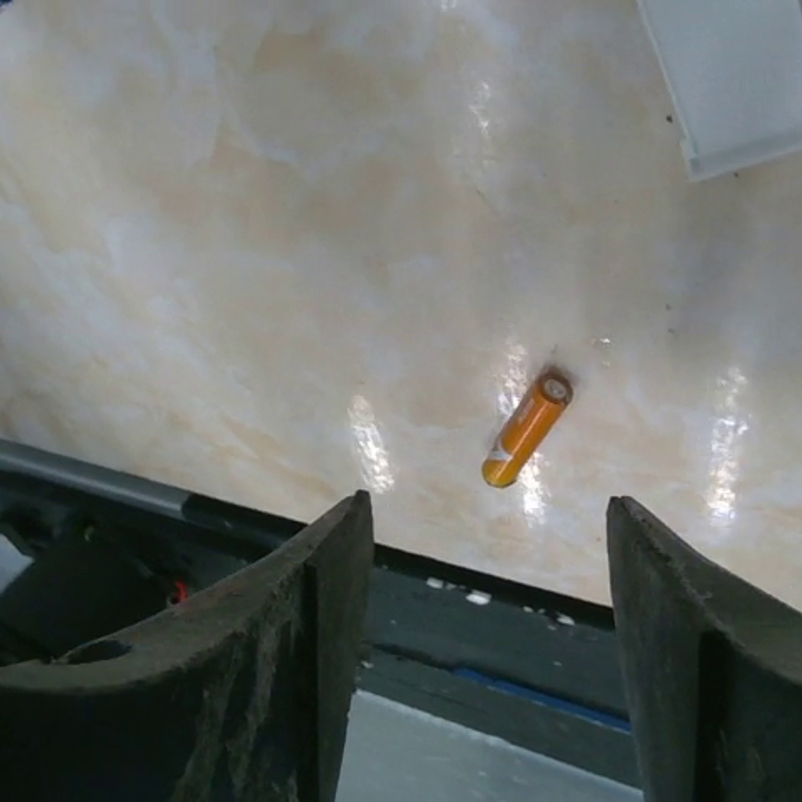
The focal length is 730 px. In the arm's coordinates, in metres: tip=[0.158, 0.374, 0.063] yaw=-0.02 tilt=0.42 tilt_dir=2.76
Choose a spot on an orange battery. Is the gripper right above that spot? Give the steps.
Orange battery: pixel (527, 431)
Where the gripper would land: (568, 367)
Gap right in the image ≈ -0.008 m
Gap up in the image ≈ -0.019 m
Image right, in the arm's axes = (cos(yaw), sin(yaw)) = (cos(-0.02), sin(-0.02)) = (1.000, -0.020)
Image up, in the arm's axes = (-sin(yaw), cos(yaw)) = (0.020, 1.000)
Move = gap right × image right + gap up × image up = -0.008 × (1.000, -0.020) + (-0.019) × (0.020, 1.000) = (-0.008, -0.019) m
Target = tip + move = (0.158, 0.374) + (-0.008, -0.019) = (0.150, 0.355) m
Length of the move = √((-0.008)² + (-0.019)²) = 0.021 m
Lined up (within 0.02 m)? 0.021 ≥ 0.02, so no
